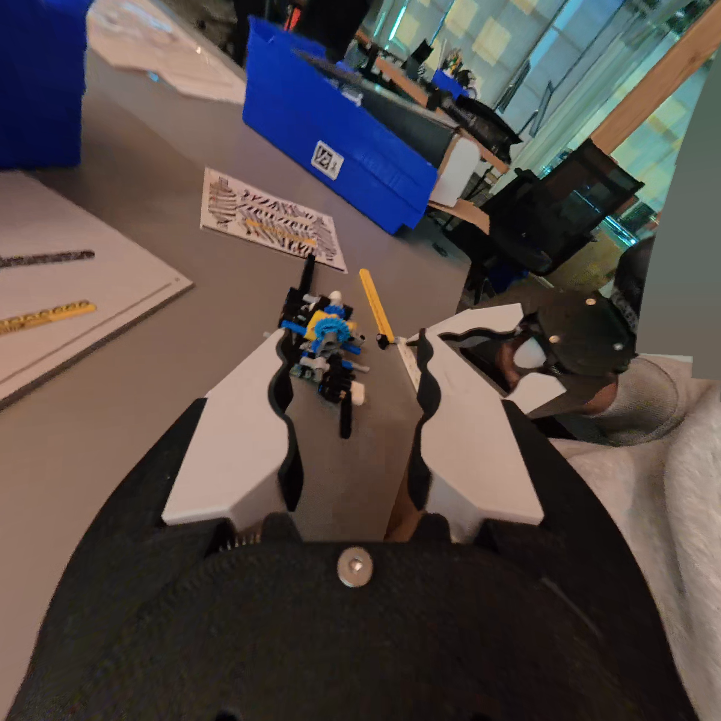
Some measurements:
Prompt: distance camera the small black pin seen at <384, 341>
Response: Around 285 mm.

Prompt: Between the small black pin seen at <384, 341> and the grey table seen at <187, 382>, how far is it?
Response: Around 167 mm.

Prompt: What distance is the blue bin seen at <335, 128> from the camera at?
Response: Around 387 mm.

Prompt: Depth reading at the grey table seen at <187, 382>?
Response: Around 177 mm.

